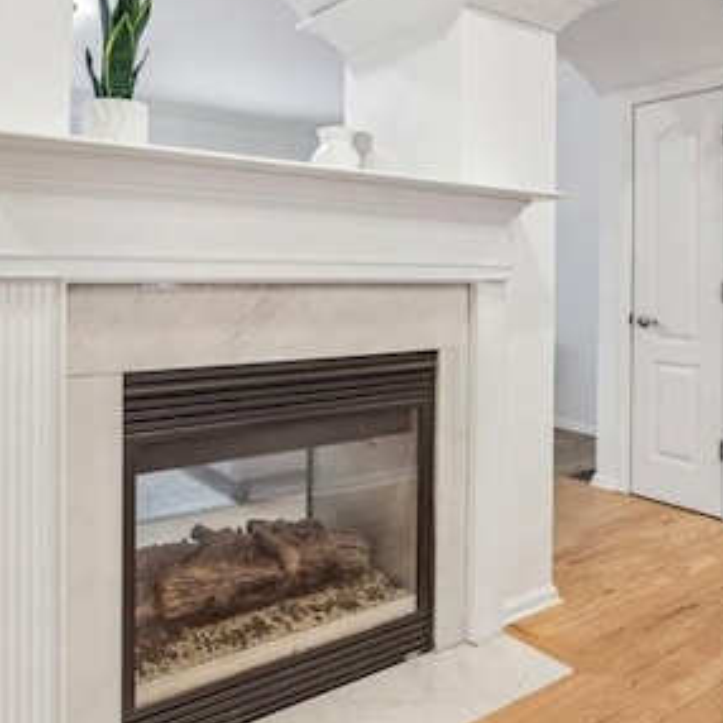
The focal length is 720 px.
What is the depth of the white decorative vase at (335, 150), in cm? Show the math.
Endpoints: (313, 151), (368, 151)
Actual size ≈ 17.2 cm
Size in pixels = 368 - 313 = 55 px
Depth = focal length × actual size / size in pixels = 720 × 17.2 / 55 = 225.2 cm
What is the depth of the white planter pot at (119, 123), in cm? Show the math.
Endpoints: (82, 118), (149, 122)
Actual size ≈ 15.8 cm
Size in pixels = √((149 - 82)² + (122 - 118)²) = 67 px
Depth = focal length × actual size / size in pixels = 720 × 15.8 / 67 = 169.8 cm
